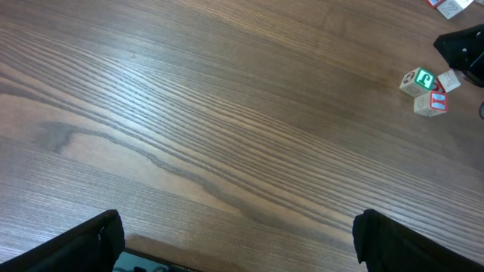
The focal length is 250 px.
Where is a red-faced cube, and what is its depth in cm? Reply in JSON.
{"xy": [431, 104], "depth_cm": 35.9}
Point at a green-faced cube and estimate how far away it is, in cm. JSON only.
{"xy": [417, 82], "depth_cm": 36.7}
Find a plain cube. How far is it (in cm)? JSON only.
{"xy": [448, 78], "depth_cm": 37.2}
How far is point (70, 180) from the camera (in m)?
0.316
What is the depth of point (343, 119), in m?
0.373
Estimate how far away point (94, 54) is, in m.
0.349
